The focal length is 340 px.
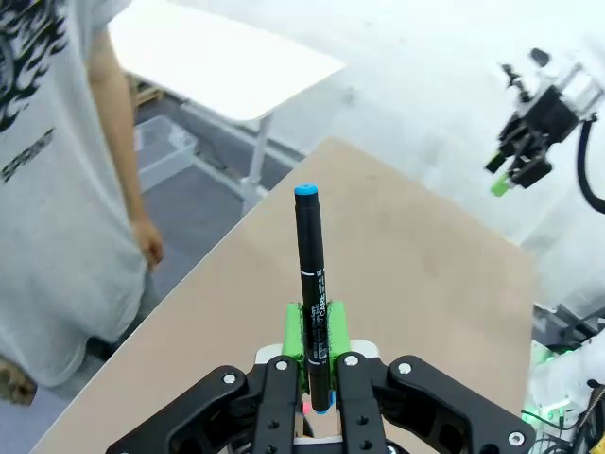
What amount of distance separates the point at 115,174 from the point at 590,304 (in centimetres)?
252.7

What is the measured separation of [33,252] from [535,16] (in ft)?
5.733

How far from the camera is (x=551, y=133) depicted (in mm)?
359

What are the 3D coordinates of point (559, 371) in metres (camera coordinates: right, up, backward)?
(0.574, -0.311, -0.565)

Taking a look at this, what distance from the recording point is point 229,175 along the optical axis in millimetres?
1886

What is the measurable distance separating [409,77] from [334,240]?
125.4cm

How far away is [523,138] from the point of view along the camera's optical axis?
400 millimetres

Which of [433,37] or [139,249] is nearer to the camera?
[139,249]

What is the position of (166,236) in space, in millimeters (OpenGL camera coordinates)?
(-651, -25, -1564)

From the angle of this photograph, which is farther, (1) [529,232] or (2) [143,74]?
(1) [529,232]

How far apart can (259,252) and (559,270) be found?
6.511 ft

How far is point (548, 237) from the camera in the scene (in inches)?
62.44

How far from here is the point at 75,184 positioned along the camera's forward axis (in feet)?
1.172

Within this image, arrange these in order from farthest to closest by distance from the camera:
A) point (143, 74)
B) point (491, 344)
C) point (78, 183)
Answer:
1. point (143, 74)
2. point (491, 344)
3. point (78, 183)

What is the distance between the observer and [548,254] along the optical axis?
5.401 ft

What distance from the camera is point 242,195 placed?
1.842 m

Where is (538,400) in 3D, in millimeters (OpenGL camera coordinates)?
(540, -386, -582)

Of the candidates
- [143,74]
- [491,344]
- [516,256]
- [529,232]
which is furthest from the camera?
[529,232]

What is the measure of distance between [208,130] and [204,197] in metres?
0.578

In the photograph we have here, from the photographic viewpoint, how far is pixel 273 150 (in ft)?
7.002

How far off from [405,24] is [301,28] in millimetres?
541

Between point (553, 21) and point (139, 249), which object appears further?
point (553, 21)

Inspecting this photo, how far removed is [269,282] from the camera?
1.654 feet
